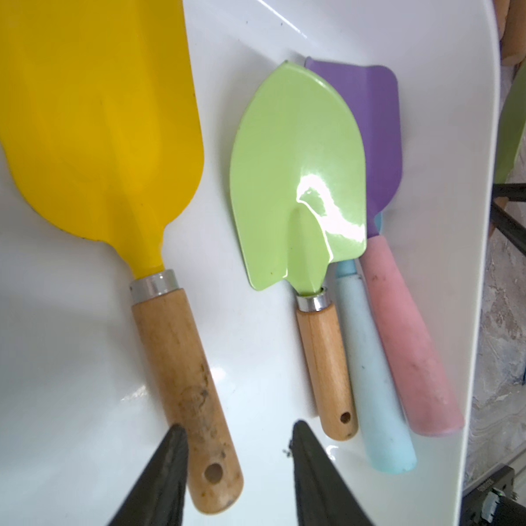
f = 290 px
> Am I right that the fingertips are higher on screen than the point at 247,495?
Yes.
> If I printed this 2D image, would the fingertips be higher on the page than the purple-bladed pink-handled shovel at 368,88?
No.
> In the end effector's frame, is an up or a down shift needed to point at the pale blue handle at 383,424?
Down.
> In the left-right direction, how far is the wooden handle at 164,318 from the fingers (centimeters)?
2.8 cm to the left.
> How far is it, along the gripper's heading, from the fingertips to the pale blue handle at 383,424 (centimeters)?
4.4 cm.
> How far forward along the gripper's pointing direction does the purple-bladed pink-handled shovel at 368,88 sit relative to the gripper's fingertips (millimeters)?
141 mm.
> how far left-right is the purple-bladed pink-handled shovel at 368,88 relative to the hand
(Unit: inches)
3.0 in to the right.
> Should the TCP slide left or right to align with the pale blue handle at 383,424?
Right.
